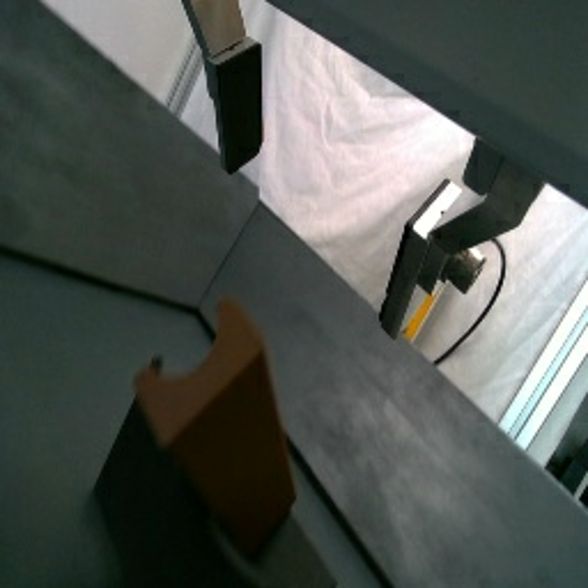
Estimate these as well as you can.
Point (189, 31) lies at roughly 965 millimeters from the camera.
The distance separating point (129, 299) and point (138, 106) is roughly 189 millimeters.
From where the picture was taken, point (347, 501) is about 367 millimeters away.
